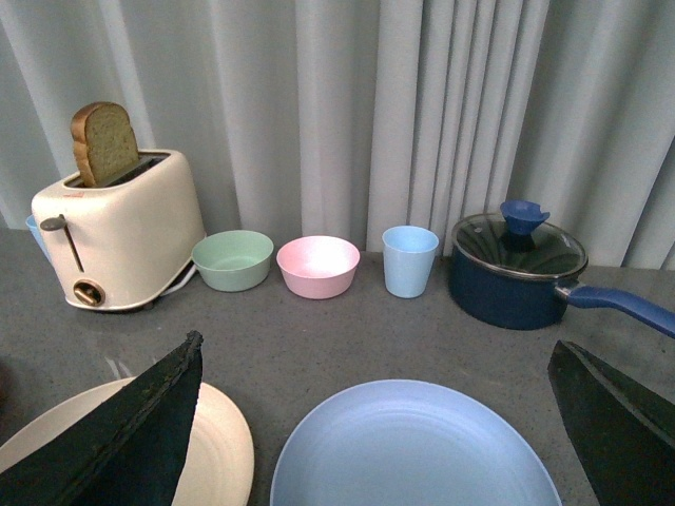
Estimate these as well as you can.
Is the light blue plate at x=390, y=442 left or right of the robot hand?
Right

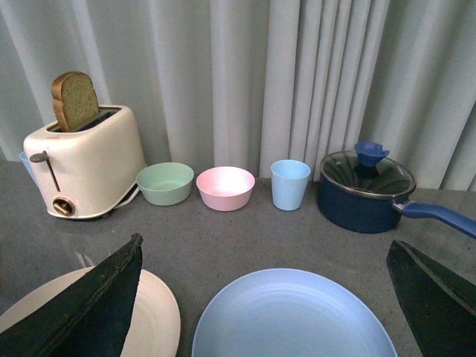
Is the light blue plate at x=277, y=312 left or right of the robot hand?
Right

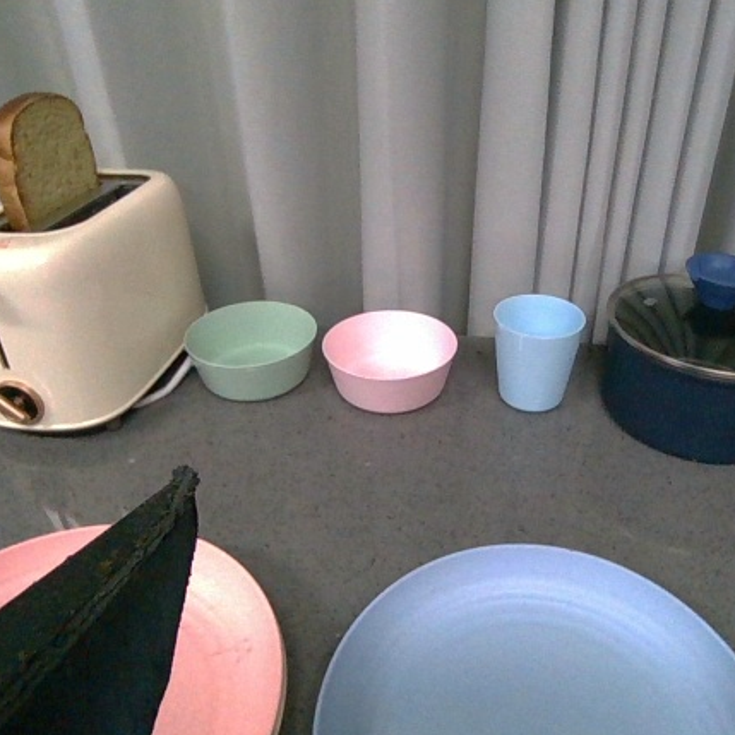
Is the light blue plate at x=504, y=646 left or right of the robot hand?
Right

